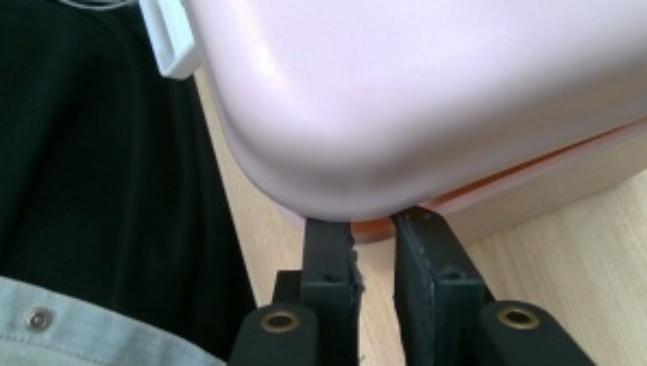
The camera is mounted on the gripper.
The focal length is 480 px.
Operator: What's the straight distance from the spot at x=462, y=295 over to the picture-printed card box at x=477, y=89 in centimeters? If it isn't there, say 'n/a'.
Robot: n/a
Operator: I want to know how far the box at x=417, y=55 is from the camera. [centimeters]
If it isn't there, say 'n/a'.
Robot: 7.6 cm
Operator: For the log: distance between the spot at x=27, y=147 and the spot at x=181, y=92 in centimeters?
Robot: 10.1 cm
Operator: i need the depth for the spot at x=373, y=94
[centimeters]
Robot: 7.5 cm
